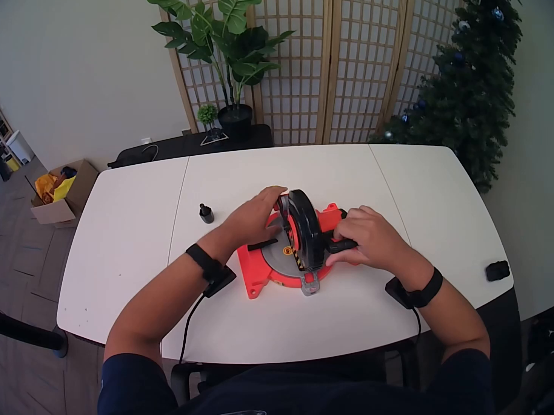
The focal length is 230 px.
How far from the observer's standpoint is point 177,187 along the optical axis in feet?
2.073

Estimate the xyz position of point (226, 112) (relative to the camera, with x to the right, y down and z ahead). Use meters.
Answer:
(-0.258, -0.494, 1.113)

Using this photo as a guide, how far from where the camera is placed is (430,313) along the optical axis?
29.0cm

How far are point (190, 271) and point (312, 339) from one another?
0.287 meters

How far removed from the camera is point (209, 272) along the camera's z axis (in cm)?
35.3

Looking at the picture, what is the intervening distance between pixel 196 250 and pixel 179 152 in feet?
3.152

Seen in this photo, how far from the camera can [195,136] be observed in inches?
51.11

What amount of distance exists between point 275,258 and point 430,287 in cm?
30.1

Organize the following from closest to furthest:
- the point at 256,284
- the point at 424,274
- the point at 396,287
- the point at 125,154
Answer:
the point at 424,274 → the point at 396,287 → the point at 256,284 → the point at 125,154

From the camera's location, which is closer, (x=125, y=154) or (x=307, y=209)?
(x=307, y=209)

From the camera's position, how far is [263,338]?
1.387 ft

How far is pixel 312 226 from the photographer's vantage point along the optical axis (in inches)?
13.37

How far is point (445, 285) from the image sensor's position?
0.290 m

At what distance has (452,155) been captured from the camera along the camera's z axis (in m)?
0.696

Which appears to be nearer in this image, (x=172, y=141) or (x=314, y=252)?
(x=314, y=252)

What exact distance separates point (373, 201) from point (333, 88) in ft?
2.713

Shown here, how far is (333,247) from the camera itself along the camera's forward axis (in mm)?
334

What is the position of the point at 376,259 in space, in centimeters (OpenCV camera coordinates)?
(14.6, 7.6, 31.3)

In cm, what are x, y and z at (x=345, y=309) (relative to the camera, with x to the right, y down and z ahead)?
(14.7, 21.5, 44.2)

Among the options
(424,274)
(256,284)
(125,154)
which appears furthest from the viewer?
(125,154)

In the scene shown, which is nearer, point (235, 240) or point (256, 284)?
point (235, 240)

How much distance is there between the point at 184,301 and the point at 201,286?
3.9 cm

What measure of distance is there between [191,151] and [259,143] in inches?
15.73
